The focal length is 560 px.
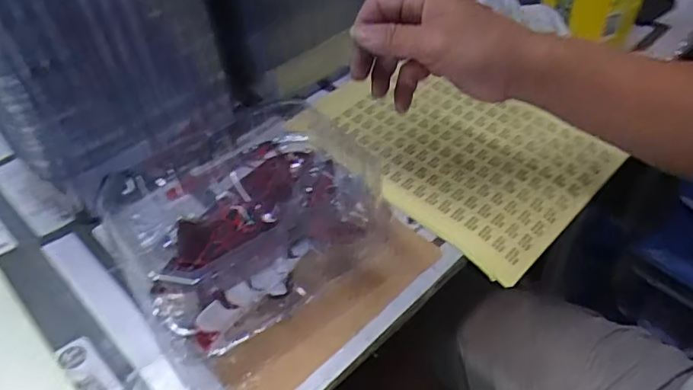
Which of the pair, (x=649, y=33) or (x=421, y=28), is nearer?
(x=421, y=28)

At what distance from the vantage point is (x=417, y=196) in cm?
53.3

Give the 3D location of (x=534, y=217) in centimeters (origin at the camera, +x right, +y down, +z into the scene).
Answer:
(17.2, 2.1, 51.2)

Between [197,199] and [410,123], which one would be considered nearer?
[197,199]

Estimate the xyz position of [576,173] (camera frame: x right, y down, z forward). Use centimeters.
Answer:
(22.3, -2.1, 54.2)

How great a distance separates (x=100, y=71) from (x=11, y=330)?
0.724 ft

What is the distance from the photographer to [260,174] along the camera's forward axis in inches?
18.58

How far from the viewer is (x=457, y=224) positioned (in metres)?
0.51

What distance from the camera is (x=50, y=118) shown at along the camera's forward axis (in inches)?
17.72

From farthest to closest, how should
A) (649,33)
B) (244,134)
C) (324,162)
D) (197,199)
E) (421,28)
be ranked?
(649,33)
(244,134)
(197,199)
(324,162)
(421,28)

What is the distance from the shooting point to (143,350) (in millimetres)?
437

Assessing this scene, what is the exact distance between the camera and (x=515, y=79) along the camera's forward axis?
0.41 m

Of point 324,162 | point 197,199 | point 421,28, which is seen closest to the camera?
point 421,28

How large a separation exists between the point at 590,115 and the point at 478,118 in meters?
0.17

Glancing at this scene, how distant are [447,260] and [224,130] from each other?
0.27 meters

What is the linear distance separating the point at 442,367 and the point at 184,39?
1.774 feet

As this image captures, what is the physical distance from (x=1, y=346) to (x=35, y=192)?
0.18m

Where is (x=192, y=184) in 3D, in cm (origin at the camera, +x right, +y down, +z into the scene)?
(-15.6, -1.0, 56.7)

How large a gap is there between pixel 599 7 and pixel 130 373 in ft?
1.91

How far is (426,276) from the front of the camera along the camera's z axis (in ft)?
1.56

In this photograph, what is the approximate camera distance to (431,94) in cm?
63.0

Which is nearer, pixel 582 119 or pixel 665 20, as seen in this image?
pixel 582 119

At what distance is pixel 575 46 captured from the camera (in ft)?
1.37
